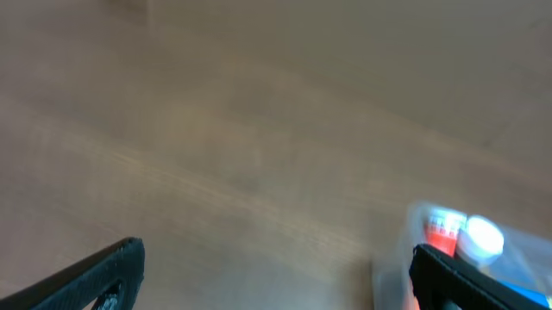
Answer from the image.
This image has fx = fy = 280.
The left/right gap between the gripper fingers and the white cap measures 0.169 m right.
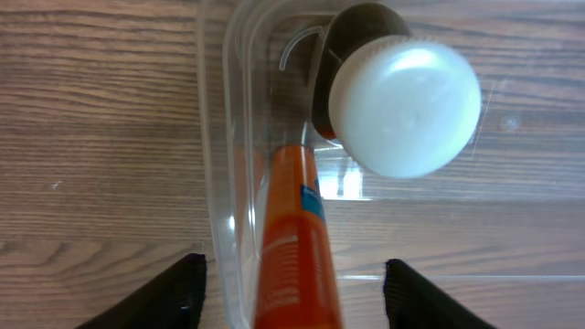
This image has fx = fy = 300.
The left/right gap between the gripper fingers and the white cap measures 0.022 m right.
